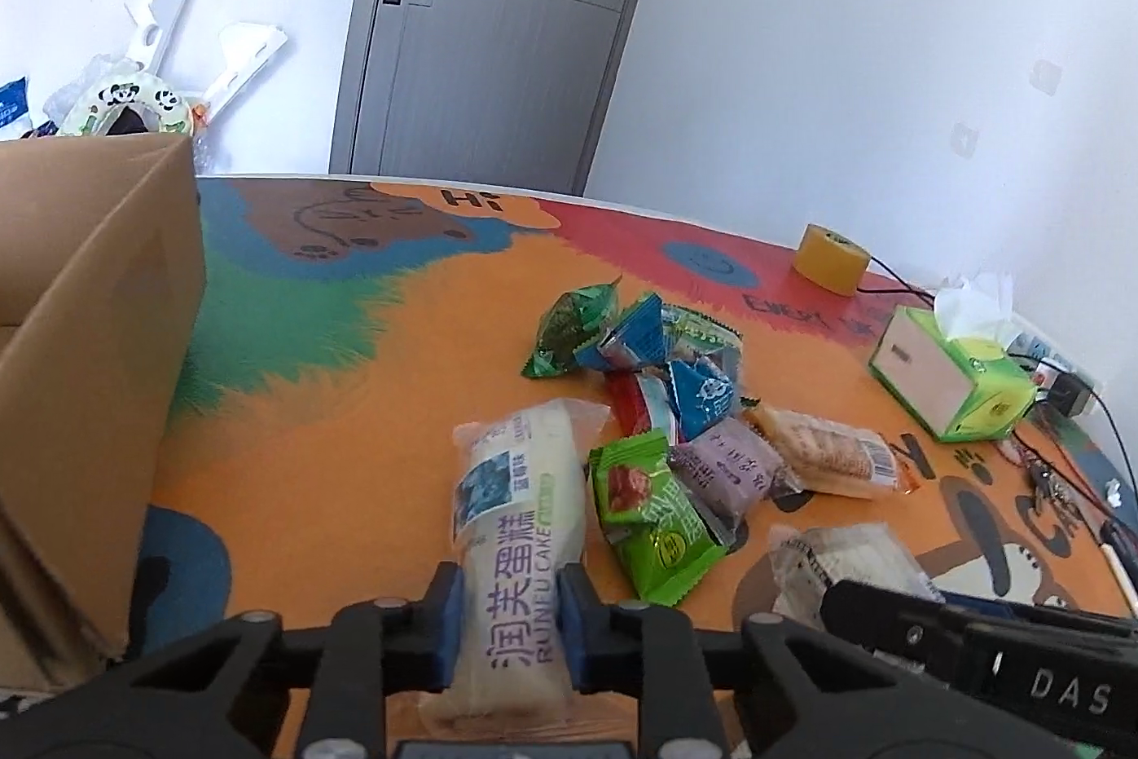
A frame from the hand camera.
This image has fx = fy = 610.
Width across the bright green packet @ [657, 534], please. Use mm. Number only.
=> 32
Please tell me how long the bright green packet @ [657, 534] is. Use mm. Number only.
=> 62
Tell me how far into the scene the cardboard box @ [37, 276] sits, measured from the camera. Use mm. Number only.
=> 219
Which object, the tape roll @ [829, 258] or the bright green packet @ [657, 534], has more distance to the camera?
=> tape roll
